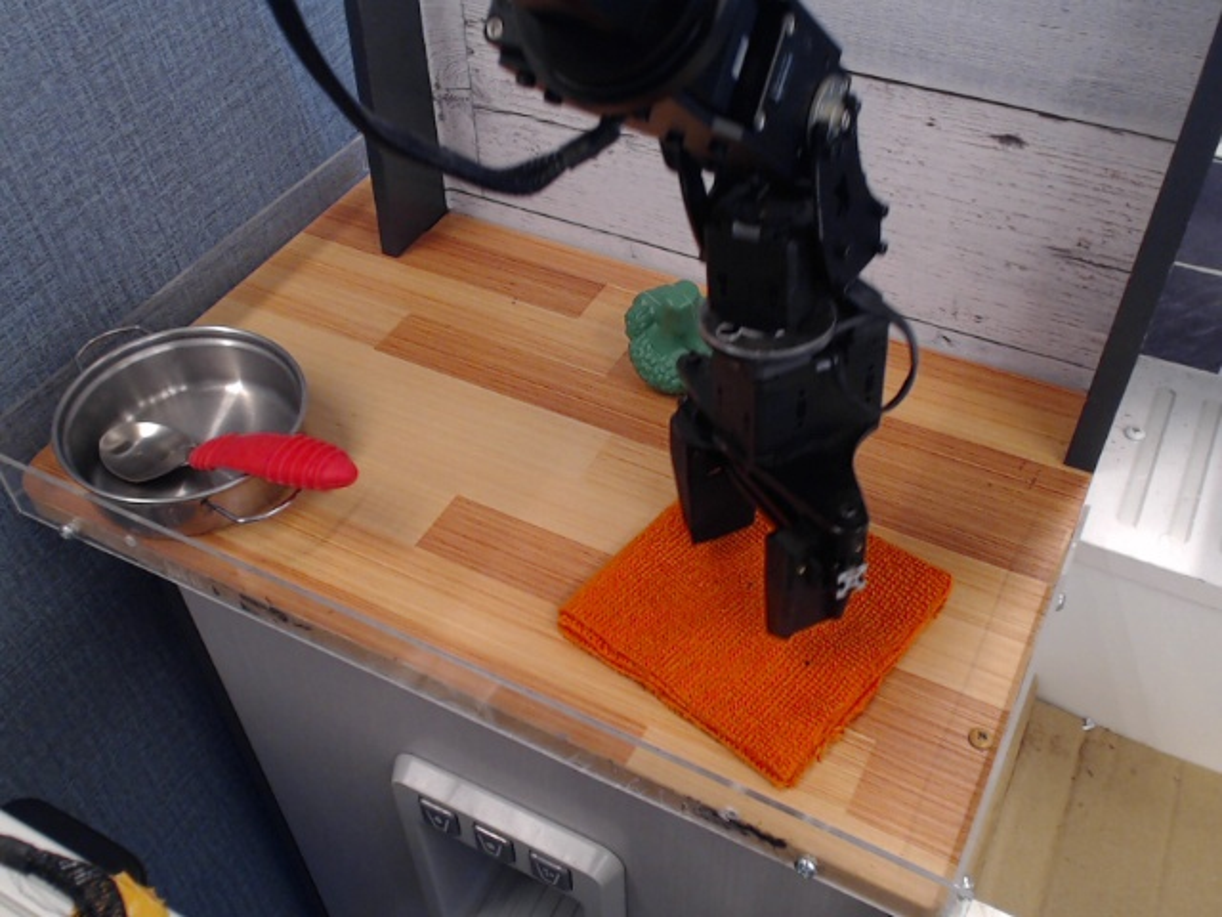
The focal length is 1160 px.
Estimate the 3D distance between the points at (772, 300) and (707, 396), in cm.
6.9
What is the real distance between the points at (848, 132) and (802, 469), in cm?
10.3
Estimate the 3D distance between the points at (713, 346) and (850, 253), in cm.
4.6
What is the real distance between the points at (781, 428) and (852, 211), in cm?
7.0
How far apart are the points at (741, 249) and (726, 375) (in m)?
0.048
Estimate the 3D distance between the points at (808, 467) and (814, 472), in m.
0.003
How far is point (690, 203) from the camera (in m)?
0.325
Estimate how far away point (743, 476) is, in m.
0.385
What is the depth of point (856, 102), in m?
0.296
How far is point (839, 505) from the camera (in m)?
0.339
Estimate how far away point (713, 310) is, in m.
0.338
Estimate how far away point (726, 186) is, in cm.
33.9
